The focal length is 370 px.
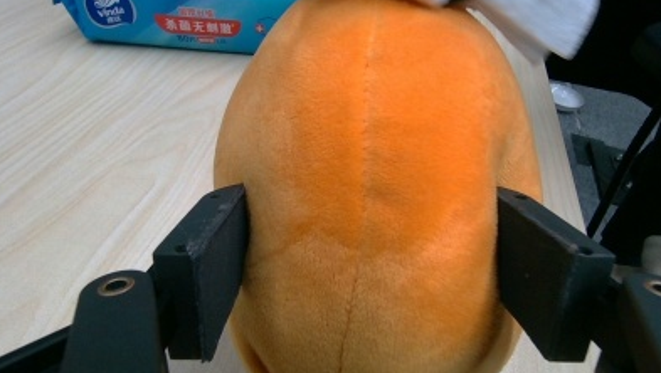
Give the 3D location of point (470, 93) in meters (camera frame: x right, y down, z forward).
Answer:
(0.030, -0.020, 0.079)

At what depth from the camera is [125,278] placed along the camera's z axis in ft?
0.213

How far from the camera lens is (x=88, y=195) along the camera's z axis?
0.185 metres

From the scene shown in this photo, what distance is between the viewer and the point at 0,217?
172 millimetres

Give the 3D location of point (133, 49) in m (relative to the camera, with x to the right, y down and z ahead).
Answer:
(-0.152, -0.106, 0.280)

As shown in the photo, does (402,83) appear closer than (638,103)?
Yes

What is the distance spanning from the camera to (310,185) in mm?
76

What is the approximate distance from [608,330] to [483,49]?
0.063m

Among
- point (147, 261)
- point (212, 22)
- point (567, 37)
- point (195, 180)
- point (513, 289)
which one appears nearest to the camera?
point (513, 289)

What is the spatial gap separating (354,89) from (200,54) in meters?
0.247

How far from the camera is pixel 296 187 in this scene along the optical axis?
0.255 ft

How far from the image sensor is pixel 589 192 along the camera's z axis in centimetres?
115.1

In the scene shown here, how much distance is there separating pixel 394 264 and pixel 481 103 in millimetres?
40

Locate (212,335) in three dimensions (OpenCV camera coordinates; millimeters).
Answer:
(-23, 30, 73)

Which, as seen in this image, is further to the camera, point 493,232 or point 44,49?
point 44,49

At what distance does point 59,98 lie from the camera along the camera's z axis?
234 millimetres

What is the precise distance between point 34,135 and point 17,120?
0.80 inches

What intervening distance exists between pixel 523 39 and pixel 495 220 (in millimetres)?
73

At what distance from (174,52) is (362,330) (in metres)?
0.279

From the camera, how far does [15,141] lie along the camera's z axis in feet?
0.675

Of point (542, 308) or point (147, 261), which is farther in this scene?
point (147, 261)

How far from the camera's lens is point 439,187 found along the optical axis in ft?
0.244

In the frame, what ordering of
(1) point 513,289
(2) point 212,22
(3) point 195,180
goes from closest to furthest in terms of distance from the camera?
1. (1) point 513,289
2. (3) point 195,180
3. (2) point 212,22
